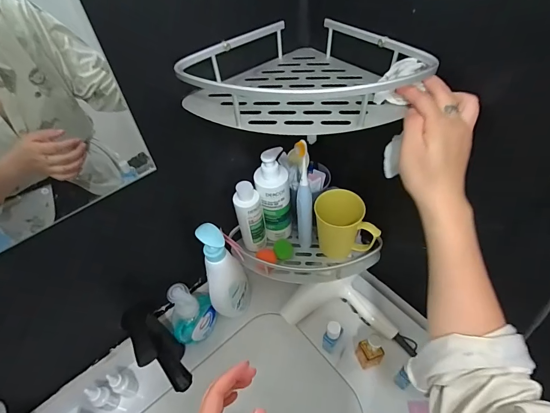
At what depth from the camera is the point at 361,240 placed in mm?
634

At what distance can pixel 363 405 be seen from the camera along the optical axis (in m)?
0.568

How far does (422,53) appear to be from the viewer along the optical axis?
35.9 cm

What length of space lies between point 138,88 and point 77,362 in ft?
1.652

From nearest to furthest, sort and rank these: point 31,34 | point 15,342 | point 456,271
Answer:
1. point 456,271
2. point 15,342
3. point 31,34

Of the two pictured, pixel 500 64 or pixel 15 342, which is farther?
pixel 15 342

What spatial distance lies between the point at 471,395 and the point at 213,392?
0.239 m

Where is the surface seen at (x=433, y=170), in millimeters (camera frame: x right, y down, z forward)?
(153, -35, 317)

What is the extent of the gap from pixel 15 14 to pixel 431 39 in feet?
2.498

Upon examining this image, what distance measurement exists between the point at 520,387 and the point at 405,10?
0.440 meters

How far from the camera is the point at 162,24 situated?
1.192 feet

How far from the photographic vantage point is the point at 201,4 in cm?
38.2

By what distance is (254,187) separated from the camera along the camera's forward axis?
560 mm

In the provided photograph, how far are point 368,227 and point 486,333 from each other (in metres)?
0.264

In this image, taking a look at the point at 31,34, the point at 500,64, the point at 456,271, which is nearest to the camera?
the point at 456,271

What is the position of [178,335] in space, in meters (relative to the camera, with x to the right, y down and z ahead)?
(-0.184, 0.246, 0.624)

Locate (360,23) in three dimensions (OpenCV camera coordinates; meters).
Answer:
(0.119, -0.254, 0.453)

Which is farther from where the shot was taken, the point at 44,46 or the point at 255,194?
the point at 44,46

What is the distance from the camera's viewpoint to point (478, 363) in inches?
11.52

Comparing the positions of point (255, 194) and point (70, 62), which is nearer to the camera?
point (255, 194)

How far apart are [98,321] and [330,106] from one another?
0.565m

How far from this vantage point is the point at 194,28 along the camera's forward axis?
0.393 metres
